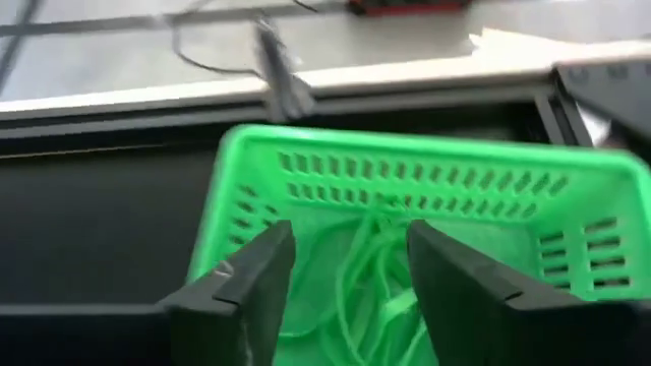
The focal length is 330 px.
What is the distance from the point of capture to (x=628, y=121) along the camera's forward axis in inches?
6.67

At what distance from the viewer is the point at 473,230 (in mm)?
164

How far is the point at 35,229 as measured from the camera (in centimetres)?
19.6

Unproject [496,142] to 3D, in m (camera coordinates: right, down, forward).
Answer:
(0.100, -0.024, 0.192)

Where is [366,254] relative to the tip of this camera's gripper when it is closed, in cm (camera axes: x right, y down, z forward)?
(0.9, 1.5, 4.7)

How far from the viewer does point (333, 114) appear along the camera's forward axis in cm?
19.4

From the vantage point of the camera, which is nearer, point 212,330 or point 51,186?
point 212,330

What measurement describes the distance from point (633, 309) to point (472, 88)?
6.87 inches

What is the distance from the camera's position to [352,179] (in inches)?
5.95

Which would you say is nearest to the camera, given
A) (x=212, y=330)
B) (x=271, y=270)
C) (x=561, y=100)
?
(x=212, y=330)

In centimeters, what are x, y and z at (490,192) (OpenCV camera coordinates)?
(7.5, 0.4, 15.0)

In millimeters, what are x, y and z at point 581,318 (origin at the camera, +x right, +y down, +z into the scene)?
(35, 18, 44)

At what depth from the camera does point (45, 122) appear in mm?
208

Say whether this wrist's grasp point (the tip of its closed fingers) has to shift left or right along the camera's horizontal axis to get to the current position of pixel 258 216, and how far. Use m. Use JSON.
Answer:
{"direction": "left", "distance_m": 0.040}

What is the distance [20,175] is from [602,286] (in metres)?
0.32

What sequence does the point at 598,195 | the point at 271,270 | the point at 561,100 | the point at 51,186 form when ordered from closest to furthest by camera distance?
the point at 271,270, the point at 598,195, the point at 561,100, the point at 51,186

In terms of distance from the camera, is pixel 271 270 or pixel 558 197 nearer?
pixel 271 270

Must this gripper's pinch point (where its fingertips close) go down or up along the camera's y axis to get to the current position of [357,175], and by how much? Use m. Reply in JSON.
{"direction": "up", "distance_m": 0.022}

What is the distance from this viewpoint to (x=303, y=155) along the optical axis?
5.66 inches

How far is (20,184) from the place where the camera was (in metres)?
0.21

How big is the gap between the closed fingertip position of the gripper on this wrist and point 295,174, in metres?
0.05

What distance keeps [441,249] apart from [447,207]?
8.4 centimetres

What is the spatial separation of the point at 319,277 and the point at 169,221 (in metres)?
0.10

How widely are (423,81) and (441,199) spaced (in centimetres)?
8.0

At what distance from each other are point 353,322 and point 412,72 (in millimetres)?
153

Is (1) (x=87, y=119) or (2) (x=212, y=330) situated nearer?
(2) (x=212, y=330)

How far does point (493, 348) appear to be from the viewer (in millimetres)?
63
